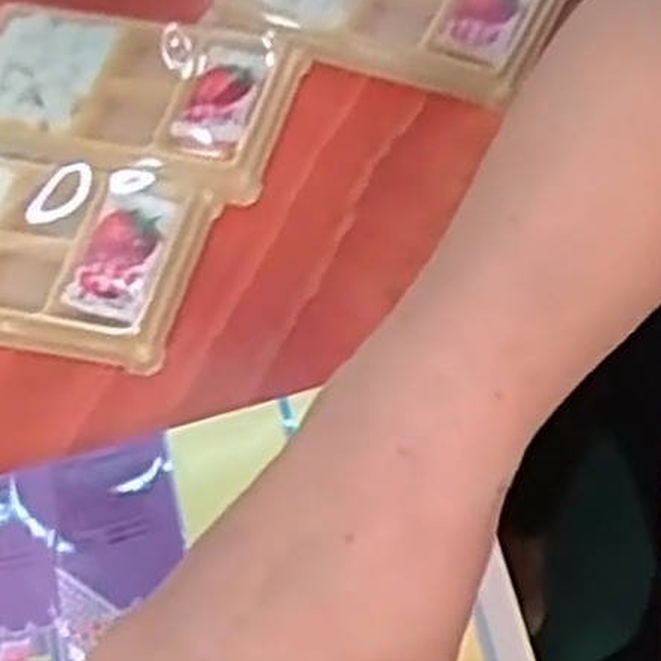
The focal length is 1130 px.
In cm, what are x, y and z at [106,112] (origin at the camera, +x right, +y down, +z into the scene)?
(-8.8, -8.6, 45.4)

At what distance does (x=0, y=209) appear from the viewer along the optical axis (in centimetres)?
43.2

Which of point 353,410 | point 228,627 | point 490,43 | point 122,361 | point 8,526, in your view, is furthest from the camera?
point 490,43

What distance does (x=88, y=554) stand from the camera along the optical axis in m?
0.345

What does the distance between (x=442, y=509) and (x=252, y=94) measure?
25.1 cm

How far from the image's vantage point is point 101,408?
38.0cm

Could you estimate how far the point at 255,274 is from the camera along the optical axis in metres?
0.413

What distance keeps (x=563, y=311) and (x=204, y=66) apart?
9.48 inches

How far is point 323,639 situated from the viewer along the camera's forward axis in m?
0.226

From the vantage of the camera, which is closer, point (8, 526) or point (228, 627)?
point (228, 627)

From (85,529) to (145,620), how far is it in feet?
0.369

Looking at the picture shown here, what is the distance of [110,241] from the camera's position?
1.340ft

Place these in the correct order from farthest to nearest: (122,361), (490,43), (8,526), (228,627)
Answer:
1. (490,43)
2. (122,361)
3. (8,526)
4. (228,627)

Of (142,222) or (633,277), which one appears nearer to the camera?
(633,277)

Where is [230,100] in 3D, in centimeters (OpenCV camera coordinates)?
(-3.9, -8.9, 44.4)

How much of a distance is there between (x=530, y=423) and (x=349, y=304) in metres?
0.153

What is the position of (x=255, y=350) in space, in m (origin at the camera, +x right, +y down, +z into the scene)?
(-0.026, 0.007, 0.393)

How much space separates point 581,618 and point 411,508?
1.071 ft

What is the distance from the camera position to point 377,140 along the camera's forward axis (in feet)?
1.457

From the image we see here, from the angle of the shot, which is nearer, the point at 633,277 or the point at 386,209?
the point at 633,277

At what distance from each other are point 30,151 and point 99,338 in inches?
3.74

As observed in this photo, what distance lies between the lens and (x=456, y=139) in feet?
1.440

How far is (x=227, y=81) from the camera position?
448 millimetres
